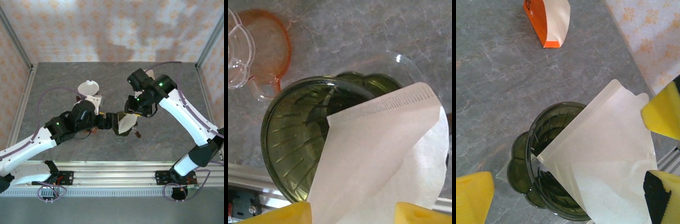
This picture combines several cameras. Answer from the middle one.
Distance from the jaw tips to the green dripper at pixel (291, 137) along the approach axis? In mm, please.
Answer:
Approx. 93 mm
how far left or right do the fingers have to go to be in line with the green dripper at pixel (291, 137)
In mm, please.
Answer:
47 mm to the left
